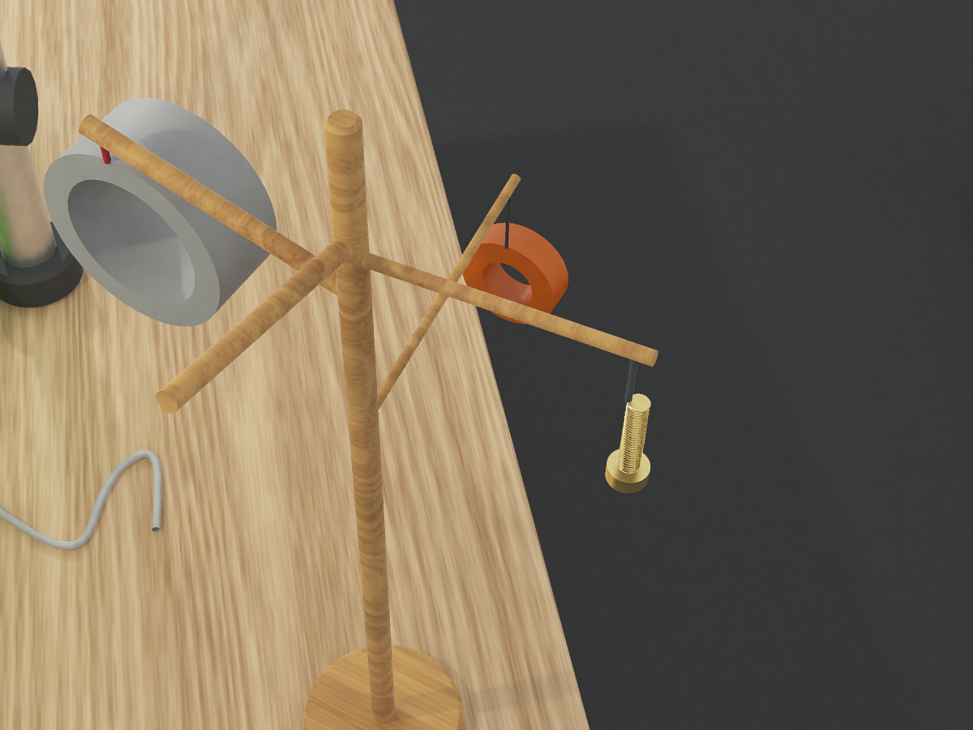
[request] What depth does the camera see the spot at pixel 97,508 at?
[reply] about 104.0 cm
[request] Which is the more faraway one, the spot at pixel 952,606 or the spot at pixel 126,162?
[reply] the spot at pixel 952,606
[request] What's the depth of the bolt at 630,457 in this frame?
[reply] about 60.4 cm
[request] How far does the camera sit from the spot at pixel 87,530?
[reply] about 102.7 cm
